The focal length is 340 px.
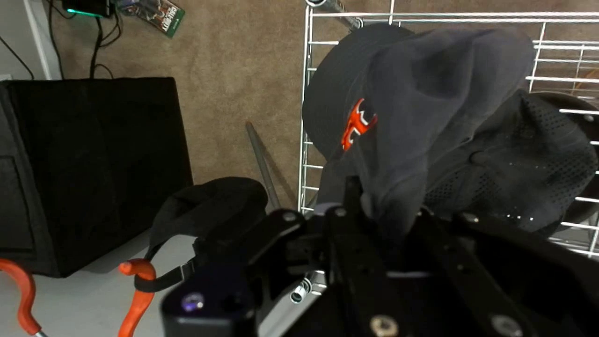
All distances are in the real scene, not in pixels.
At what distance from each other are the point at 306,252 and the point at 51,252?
1.227 metres

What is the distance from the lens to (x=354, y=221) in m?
0.123

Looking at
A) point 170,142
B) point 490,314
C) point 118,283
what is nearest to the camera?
point 490,314

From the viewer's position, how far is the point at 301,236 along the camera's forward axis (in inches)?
4.56

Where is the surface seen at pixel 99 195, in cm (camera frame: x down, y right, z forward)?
(9.1, -70.1, 119.0)

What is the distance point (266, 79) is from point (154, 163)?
59.4 cm

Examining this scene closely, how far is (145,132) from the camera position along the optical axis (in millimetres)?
1403

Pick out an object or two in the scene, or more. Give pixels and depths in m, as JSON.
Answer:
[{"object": "perforated cap", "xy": [510, 173], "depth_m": 0.305}]

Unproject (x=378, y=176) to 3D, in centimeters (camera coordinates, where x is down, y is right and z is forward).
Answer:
(0.3, 2.9, 13.1)

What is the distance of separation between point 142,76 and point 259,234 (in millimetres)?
1762

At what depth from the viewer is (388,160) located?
12.9 centimetres

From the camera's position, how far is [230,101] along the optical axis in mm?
1546

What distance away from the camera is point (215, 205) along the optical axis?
18.03 inches

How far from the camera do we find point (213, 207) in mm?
452

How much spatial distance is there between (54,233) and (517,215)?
1207 mm

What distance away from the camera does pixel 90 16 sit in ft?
5.349

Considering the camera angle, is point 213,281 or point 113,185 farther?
point 113,185

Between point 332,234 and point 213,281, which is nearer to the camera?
point 213,281
